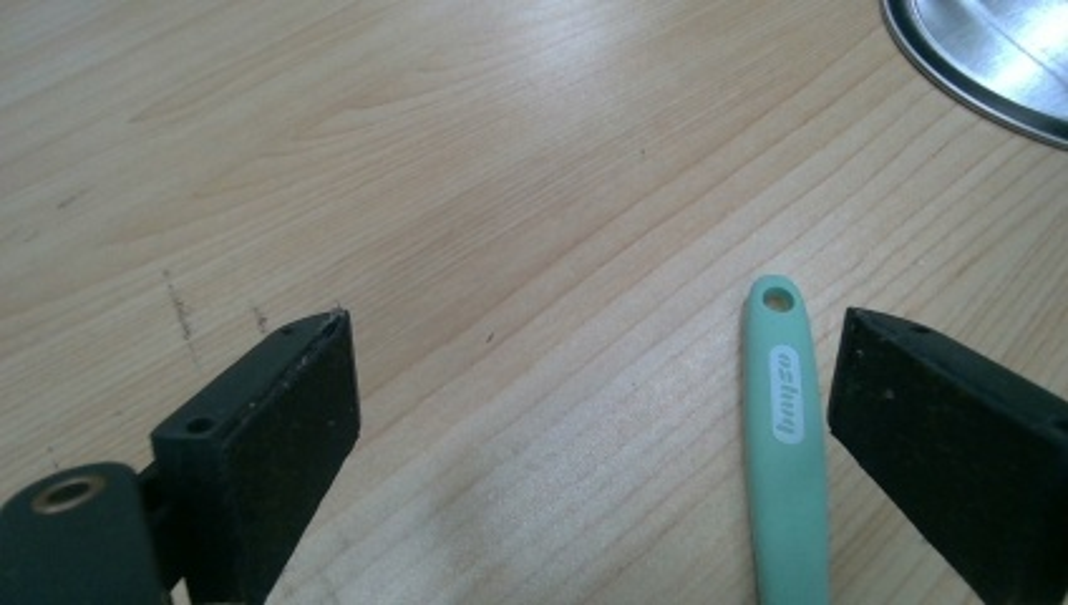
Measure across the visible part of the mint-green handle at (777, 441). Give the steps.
Actual size ≈ 1.7 cm
Endpoints: (747, 443), (822, 439)
Apparent size = √((822 − 747)² + (443 − 439)²) = 75 px
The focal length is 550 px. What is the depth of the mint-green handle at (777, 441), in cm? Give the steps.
Depth = focal length × actual size ÷ apparent size = 550 × 1.7 ÷ 75 = 12.5 cm
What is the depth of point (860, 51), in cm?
19.1
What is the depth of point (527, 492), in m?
0.13
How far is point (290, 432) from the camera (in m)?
0.07
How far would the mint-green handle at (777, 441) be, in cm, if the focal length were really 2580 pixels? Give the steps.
Depth = focal length × actual size ÷ apparent size = 2580 × 1.7 ÷ 75 = 58.5 cm
